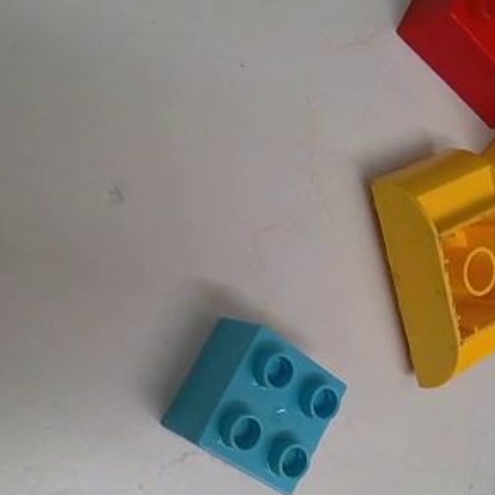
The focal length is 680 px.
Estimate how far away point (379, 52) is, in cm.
18.7
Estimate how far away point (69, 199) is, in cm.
15.1
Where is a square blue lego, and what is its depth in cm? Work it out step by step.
Pixel: (257, 403)
Edges: (193, 364), (321, 438)
Apparent size = √((321 - 193)² + (438 - 364)²) = 148 px
Actual size ≈ 3.6 cm
Distance from the camera = focal length × actual size / apparent size = 680 × 3.6 / 148 = 16.5 cm
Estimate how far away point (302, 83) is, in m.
0.176
